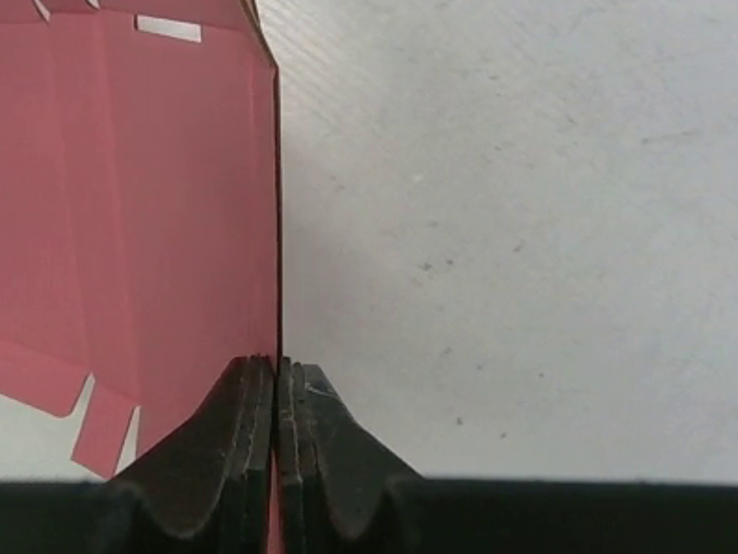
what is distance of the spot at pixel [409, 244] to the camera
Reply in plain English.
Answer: Estimated at 12.3in.
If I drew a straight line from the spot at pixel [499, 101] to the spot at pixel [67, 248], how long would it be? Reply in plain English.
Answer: I get 7.1in.
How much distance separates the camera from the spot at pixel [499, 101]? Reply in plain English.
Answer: I'd estimate 12.0in.
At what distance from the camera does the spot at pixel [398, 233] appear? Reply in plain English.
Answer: 12.2in, roughly.
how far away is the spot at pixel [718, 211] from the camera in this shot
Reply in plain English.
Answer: I'd estimate 13.1in.
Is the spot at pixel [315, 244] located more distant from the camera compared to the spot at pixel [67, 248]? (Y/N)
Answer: Y.
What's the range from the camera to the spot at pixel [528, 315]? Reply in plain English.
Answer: It's about 12.9in away.
